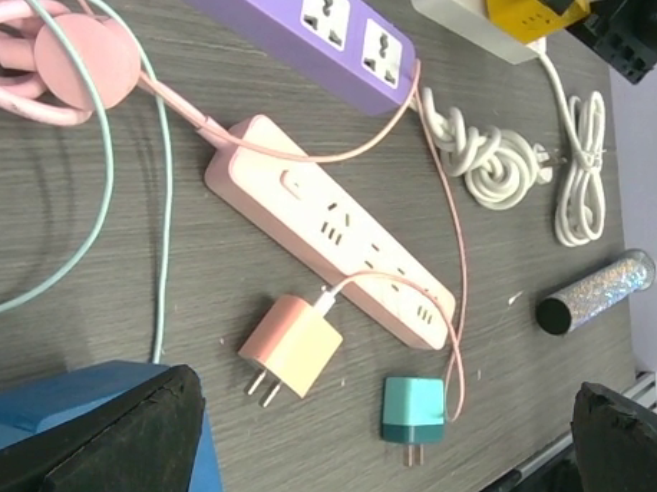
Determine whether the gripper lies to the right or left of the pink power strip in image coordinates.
right
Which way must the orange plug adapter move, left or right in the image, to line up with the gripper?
right
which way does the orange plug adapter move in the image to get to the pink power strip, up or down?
up
